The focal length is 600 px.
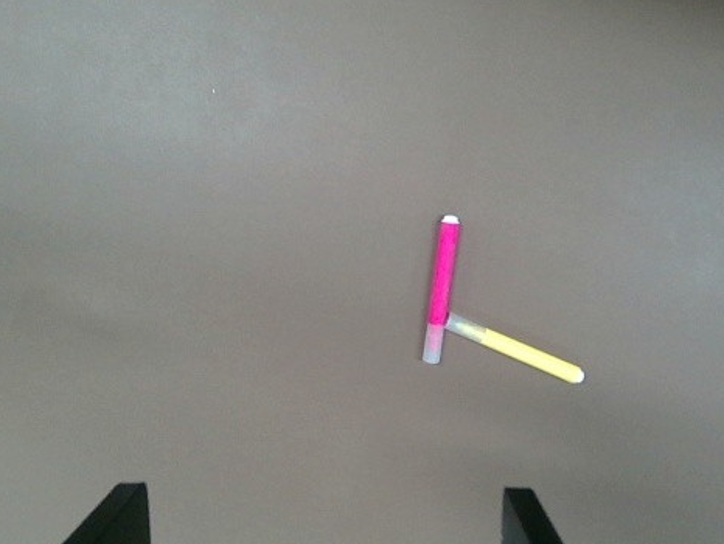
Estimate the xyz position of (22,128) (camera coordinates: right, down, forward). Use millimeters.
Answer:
(-312, -132, 557)

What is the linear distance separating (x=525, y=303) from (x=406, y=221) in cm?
13.0

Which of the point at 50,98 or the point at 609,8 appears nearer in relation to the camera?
the point at 609,8

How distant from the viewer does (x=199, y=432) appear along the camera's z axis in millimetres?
572

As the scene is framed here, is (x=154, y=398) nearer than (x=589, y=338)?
No

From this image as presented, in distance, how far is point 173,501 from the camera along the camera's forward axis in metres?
0.582

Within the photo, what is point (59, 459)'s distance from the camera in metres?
0.586

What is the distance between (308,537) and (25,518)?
28.5 centimetres

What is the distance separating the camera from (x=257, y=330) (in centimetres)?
55.8

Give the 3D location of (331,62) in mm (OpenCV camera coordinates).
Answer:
(-27, -183, 530)

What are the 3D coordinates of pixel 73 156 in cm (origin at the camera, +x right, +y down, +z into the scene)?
(-26.5, -10.6, 55.6)

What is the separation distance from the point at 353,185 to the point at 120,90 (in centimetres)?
22.8

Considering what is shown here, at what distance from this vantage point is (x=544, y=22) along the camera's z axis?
513 mm

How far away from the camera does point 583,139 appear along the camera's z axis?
0.520m

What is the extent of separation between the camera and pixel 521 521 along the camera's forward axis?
0.417 feet

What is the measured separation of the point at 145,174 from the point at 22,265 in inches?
5.85

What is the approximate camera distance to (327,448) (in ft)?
1.852

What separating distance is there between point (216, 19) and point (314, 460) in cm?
41.1

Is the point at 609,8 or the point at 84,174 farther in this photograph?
the point at 84,174

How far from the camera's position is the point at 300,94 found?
535 mm

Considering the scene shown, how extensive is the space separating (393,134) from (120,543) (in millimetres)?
446
